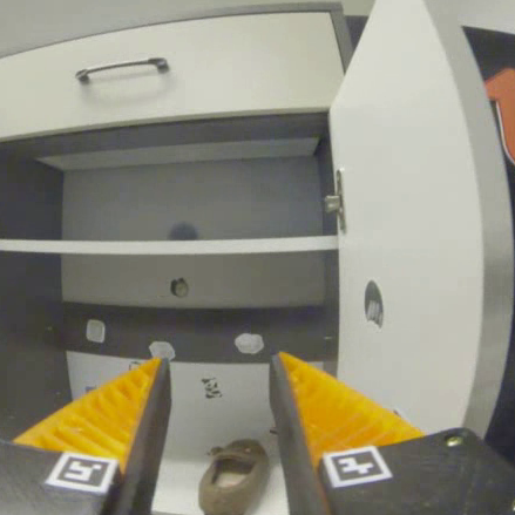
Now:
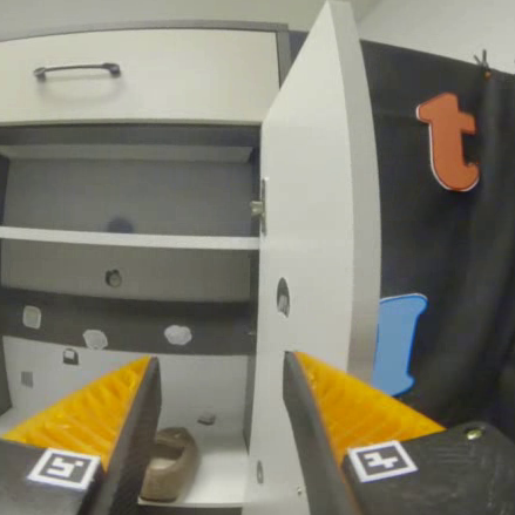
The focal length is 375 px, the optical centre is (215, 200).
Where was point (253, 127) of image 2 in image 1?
[320, 114]
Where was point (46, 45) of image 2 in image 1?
[87, 46]
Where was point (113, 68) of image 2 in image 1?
[160, 63]
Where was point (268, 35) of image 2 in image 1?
[322, 15]
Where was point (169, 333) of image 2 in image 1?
[239, 342]
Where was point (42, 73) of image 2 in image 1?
[85, 75]
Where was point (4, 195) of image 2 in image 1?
[60, 208]
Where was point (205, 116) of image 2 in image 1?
[267, 106]
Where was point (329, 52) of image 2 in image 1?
[412, 10]
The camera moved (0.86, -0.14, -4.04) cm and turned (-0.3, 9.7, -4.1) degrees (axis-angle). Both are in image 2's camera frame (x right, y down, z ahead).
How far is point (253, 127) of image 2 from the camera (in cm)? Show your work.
Match in image 1: (320, 114)
Lens distortion: too large to triangulate
Estimated depth ≈ 44.5 cm
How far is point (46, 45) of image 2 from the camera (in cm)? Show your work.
Match in image 1: (87, 46)
Lens distortion: too large to triangulate
Estimated depth ≈ 44.5 cm
